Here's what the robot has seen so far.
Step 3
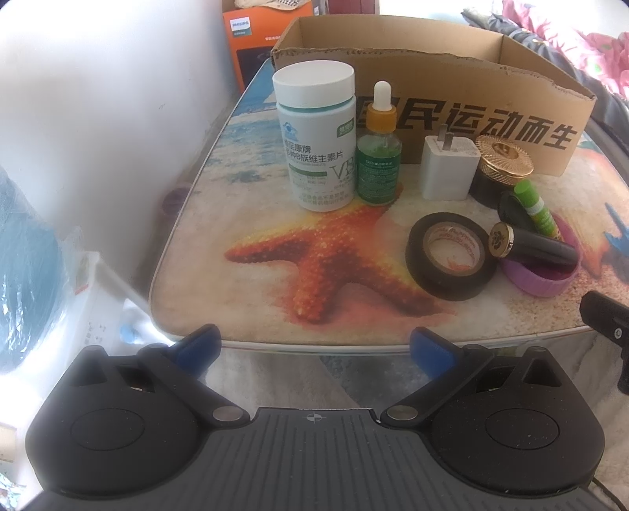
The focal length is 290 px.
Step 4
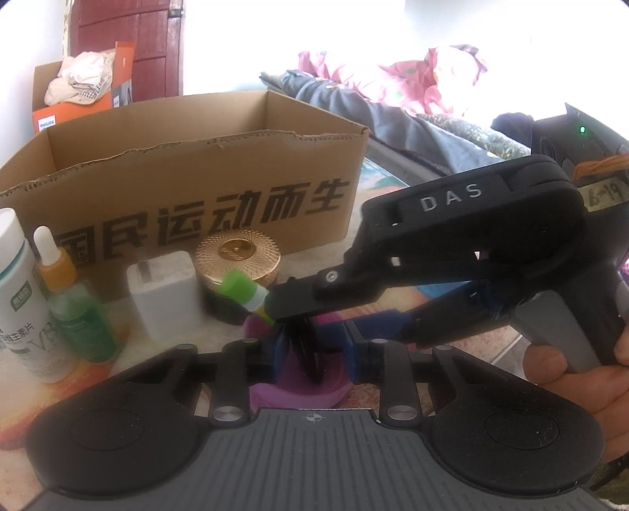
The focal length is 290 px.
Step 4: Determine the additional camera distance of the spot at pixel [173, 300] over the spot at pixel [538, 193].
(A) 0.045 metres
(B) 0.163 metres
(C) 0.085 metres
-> (C)
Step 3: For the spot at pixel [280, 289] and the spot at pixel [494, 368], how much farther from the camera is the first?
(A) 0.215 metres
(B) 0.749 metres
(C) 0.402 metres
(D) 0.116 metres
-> (D)
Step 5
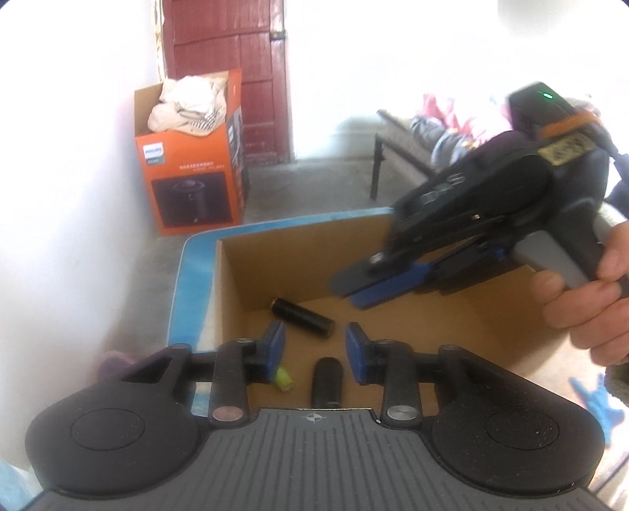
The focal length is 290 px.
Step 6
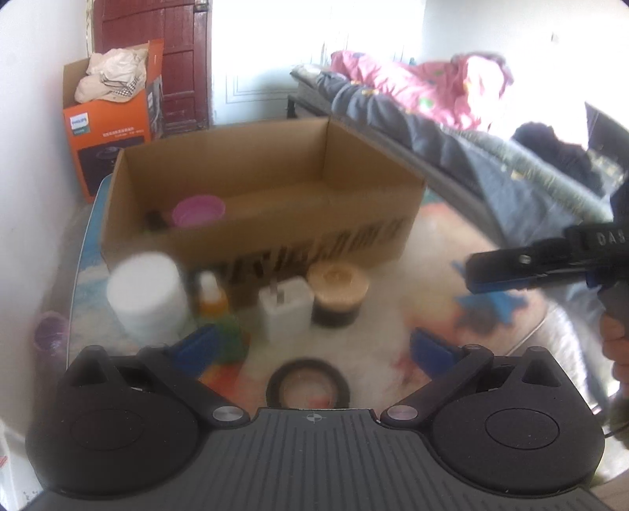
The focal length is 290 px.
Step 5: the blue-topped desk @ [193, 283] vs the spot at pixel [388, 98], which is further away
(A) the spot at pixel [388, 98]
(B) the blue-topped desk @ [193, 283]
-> (A)
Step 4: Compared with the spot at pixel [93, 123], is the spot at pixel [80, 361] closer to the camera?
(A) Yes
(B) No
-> (A)
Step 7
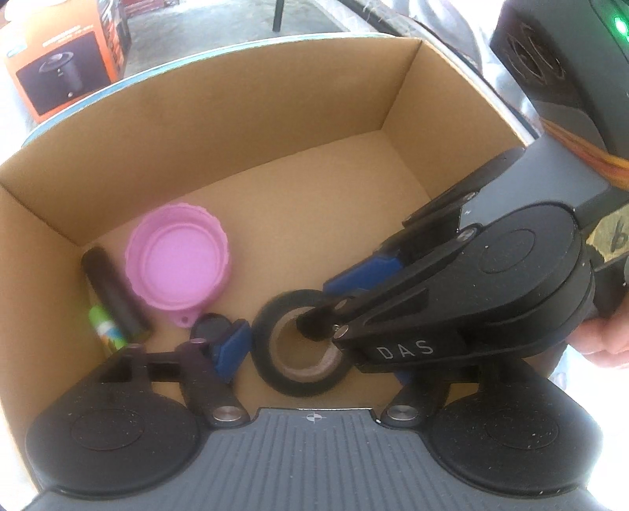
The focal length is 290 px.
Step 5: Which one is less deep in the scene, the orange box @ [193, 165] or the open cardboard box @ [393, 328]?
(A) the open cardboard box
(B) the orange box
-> (A)
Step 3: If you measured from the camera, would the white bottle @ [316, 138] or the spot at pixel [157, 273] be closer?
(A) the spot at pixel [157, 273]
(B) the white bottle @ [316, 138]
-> (B)
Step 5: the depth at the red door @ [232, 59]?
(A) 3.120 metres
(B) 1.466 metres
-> (B)
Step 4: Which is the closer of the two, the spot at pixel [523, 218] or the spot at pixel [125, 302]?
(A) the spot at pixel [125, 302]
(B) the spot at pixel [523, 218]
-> (B)
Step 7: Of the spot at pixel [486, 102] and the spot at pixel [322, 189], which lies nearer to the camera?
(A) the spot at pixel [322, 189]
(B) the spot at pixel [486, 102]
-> (B)
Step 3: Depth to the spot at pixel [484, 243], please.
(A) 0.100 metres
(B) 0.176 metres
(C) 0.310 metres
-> (B)
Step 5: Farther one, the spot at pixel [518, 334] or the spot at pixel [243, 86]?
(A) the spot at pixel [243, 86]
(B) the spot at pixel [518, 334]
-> (A)
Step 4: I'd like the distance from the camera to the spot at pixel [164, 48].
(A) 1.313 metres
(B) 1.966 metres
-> (A)
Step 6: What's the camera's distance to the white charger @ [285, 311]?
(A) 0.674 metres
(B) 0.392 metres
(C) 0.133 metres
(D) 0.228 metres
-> (D)
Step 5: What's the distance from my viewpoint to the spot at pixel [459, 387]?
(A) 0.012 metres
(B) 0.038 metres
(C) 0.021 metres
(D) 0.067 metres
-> (D)
